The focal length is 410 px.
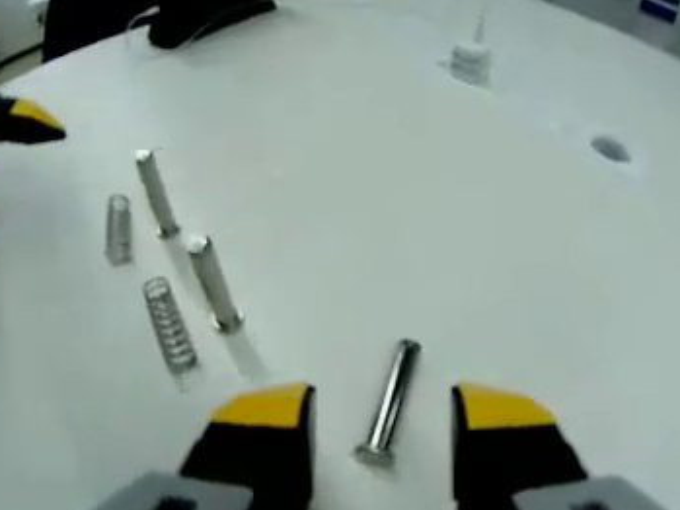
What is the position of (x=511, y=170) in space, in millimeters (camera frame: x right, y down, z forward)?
(128, -62, 283)

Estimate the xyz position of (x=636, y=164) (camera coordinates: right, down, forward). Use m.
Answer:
(0.264, -0.073, 0.291)

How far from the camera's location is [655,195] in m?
0.261

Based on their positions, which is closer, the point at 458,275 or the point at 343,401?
the point at 343,401

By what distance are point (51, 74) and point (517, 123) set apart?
0.640m

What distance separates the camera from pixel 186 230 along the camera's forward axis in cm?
24.7

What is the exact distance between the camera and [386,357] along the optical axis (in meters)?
0.188

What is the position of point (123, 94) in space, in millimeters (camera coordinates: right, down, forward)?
(-250, -170, 392)

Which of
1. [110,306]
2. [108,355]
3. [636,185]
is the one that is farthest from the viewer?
[636,185]

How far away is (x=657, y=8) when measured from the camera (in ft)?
3.862

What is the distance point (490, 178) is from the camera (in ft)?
0.908

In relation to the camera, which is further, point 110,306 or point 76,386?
point 110,306

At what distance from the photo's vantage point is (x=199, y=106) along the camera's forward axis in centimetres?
35.9

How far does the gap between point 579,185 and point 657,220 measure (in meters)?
0.071

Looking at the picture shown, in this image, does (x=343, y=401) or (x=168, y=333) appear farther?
(x=168, y=333)

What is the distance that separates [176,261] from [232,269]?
3.7 cm

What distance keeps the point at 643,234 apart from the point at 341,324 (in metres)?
0.219

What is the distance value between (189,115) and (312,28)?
27.6 centimetres

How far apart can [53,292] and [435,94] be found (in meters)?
0.364

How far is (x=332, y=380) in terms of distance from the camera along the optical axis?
18.1 centimetres

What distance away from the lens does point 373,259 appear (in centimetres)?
22.9

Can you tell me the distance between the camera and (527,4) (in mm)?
696

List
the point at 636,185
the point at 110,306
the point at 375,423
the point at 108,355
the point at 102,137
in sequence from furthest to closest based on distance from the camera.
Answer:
the point at 102,137 → the point at 636,185 → the point at 110,306 → the point at 108,355 → the point at 375,423
